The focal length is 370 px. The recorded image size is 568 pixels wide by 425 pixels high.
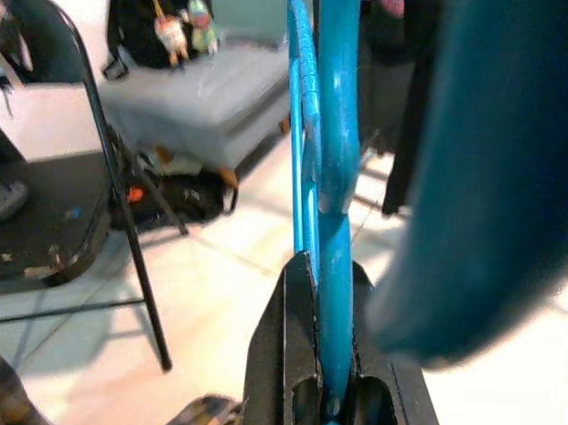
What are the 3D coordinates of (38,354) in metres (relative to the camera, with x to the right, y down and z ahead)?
(-0.615, 0.356, 0.936)

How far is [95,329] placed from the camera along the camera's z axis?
96.7cm

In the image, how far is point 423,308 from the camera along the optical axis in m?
0.06

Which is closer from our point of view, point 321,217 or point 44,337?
point 321,217

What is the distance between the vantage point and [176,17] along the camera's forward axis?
1.14 metres

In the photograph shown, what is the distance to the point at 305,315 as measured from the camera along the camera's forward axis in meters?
0.08

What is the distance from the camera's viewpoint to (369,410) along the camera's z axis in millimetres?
67

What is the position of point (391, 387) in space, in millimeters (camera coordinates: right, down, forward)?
(19, 31, 65)

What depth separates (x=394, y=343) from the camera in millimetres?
68

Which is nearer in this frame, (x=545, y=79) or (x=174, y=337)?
(x=545, y=79)

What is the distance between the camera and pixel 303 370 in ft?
0.22

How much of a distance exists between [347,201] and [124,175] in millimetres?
897

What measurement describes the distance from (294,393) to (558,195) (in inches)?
1.99

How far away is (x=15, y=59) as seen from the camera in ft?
2.30

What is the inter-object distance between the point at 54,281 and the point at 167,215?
435 millimetres

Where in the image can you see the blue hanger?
(325,160)

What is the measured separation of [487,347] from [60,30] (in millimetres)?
867

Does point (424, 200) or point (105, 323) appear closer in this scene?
point (424, 200)
